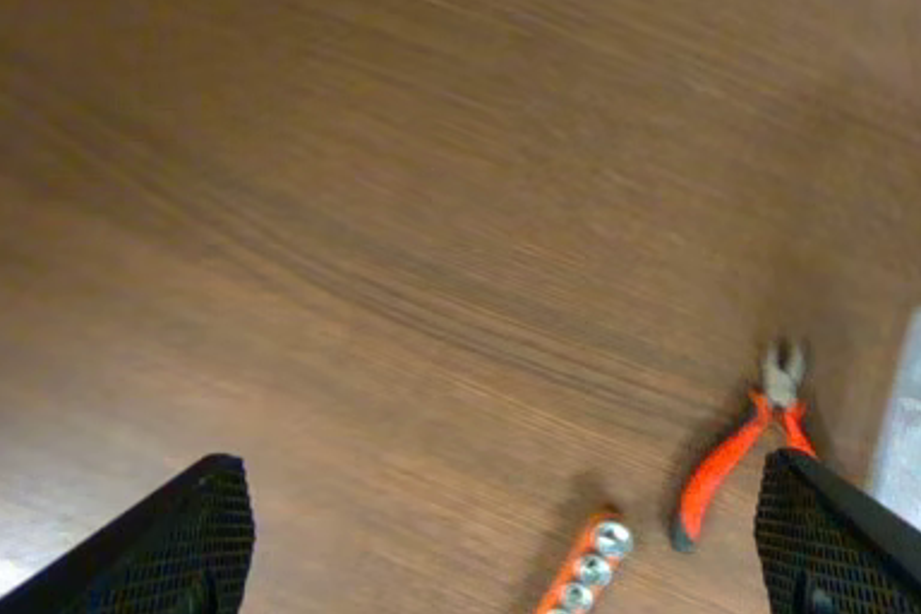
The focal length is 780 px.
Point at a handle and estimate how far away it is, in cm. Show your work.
Location: (725, 456)
Edges: (672, 543), (760, 395)
Apparent size = √((760 - 672)² + (543 - 395)²) = 172 px
True size ≈ 8.2 cm
Depth = focal length × true size / apparent size = 780 × 8.2 / 172 = 37.2 cm
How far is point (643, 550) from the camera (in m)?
0.37
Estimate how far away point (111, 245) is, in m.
0.41
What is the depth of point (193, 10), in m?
0.42
